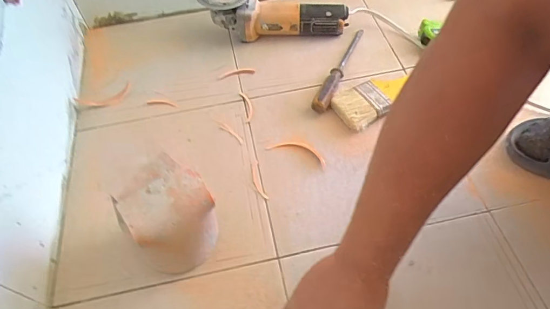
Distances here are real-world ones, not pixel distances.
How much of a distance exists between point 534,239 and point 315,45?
481mm

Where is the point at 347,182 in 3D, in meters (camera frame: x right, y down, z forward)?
(0.108, 0.042, 0.567)

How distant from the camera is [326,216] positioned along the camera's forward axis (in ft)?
1.747

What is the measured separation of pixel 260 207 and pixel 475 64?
0.361 metres

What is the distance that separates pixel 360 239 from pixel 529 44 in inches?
7.91

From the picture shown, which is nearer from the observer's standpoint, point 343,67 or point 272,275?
point 272,275

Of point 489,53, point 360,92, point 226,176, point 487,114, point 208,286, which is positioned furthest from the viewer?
point 360,92

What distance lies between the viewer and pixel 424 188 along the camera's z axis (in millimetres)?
309

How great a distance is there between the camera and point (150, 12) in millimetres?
785

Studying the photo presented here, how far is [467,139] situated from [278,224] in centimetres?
30.4

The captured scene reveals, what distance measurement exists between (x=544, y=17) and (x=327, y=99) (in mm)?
407

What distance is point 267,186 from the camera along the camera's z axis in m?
0.567

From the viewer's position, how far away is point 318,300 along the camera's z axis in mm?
358

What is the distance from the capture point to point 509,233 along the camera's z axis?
0.511 m

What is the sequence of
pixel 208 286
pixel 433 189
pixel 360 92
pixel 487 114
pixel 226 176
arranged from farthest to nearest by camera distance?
pixel 360 92
pixel 226 176
pixel 208 286
pixel 433 189
pixel 487 114

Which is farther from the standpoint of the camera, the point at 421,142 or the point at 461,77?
the point at 421,142

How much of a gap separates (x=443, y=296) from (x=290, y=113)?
35.3cm

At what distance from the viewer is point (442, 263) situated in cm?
50.2

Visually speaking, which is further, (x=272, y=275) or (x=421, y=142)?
(x=272, y=275)

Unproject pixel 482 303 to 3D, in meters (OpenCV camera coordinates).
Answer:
(0.269, 0.194, 0.491)

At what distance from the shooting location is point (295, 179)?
0.573 metres

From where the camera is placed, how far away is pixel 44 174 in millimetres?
541

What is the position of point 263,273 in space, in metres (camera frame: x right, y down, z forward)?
(-0.015, 0.155, 0.492)
